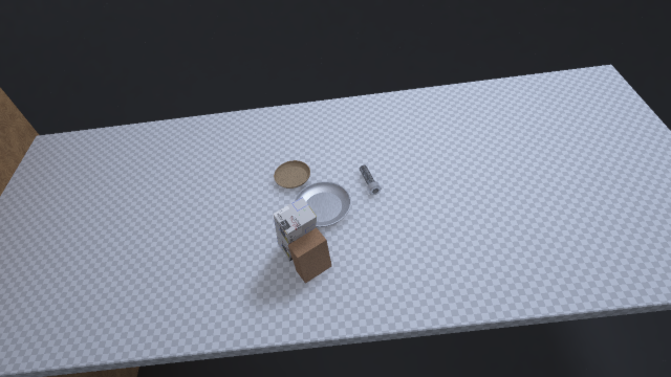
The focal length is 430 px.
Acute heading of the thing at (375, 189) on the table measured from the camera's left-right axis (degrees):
71
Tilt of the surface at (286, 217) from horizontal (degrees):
16
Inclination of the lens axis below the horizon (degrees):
48
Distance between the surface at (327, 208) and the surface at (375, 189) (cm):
12.3
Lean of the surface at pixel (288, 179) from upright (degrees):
89
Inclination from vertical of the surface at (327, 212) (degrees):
90
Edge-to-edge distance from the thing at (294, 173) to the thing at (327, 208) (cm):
1.4
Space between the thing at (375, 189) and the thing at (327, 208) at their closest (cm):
4.4
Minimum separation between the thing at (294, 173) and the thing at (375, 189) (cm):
12.1
